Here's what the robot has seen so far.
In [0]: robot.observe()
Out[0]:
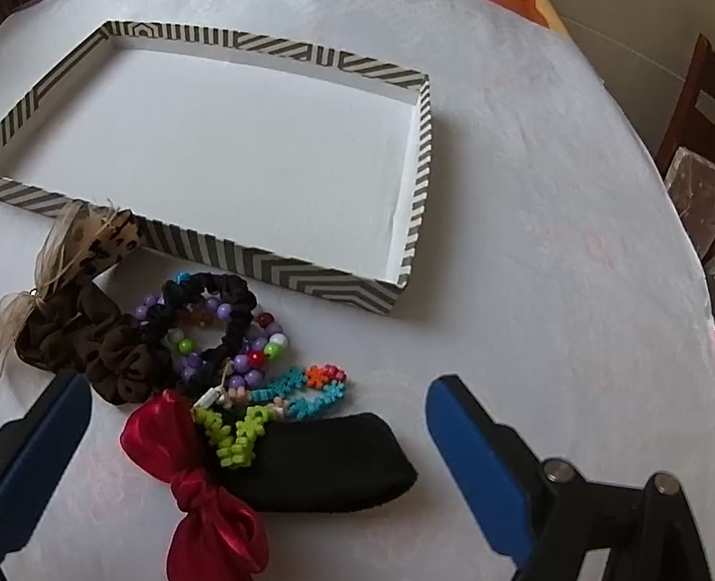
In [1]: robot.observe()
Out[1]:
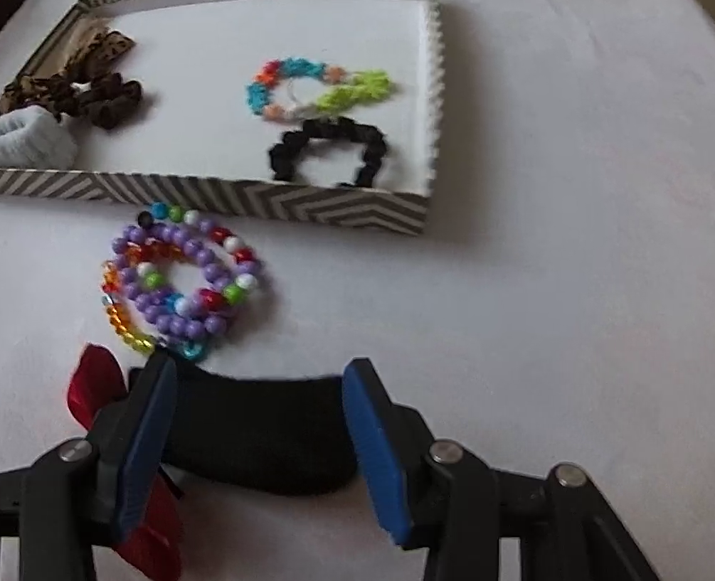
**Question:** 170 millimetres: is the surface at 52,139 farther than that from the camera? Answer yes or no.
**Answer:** Yes.

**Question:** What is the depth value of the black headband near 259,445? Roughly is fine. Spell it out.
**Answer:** One hundred forty-seven millimetres.

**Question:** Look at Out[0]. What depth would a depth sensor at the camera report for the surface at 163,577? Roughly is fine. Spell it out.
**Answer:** One hundred sixty-seven millimetres.

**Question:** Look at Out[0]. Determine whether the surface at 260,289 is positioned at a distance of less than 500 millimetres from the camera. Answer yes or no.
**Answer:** Yes.

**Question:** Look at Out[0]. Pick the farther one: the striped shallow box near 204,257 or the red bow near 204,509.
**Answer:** The striped shallow box.

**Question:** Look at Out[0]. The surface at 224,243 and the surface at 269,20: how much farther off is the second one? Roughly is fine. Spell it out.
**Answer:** One hundred fifty millimetres.

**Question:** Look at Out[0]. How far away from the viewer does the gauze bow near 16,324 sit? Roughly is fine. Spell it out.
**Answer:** One hundred eighty-one millimetres.

